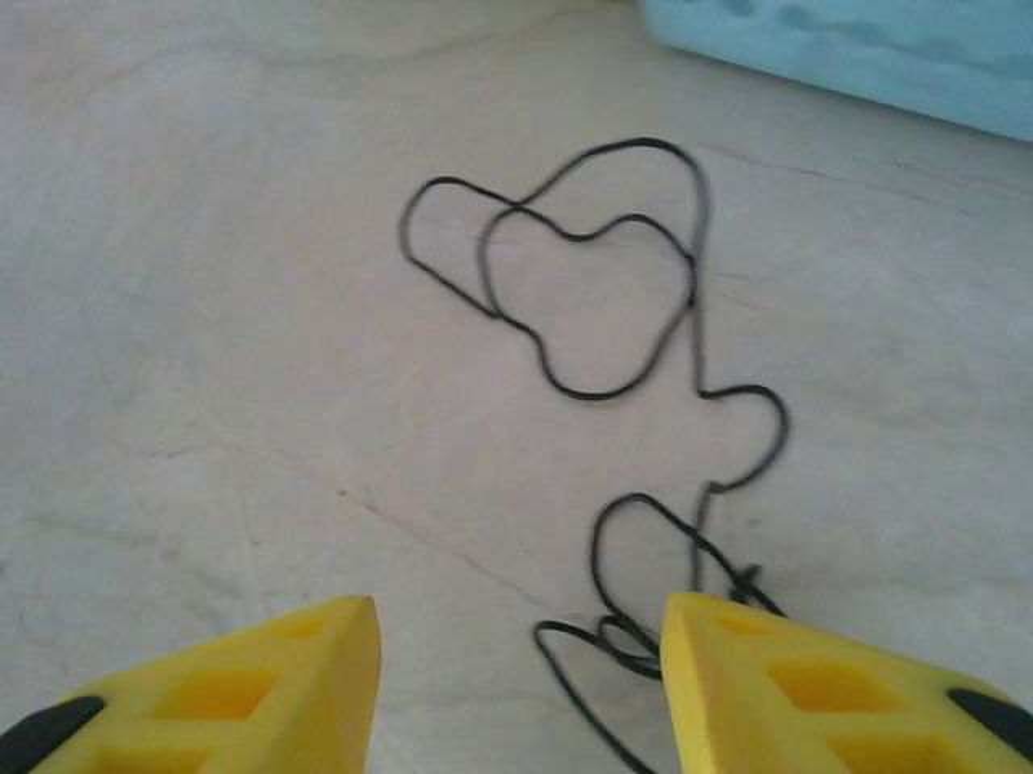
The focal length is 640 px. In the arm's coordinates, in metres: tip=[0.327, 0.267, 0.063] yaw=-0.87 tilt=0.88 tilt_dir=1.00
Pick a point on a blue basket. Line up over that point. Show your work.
Blue basket: at (953, 60)
Going straight down, the gripper lands at: (596, 628)
Gap right in the image ≈ 0.082 m
Gap up in the image ≈ 0.102 m
Image right, in the arm's axes = (cos(yaw), sin(yaw)) = (cos(-0.87), sin(-0.87)) = (0.645, -0.764)
Image up, in the arm's axes = (-sin(yaw), cos(yaw)) = (0.764, 0.645)
Move = gap right × image right + gap up × image up = 0.082 × (0.645, -0.764) + 0.102 × (0.764, 0.645) = (0.131, 0.003) m
New position = tip + move = (0.327, 0.267) + (0.131, 0.003) = (0.458, 0.270) m
Length of the move = √(0.131² + 0.003²) = 0.131 m
Already lined up (within 0.02 m)? 0.131 ≥ 0.02, so no
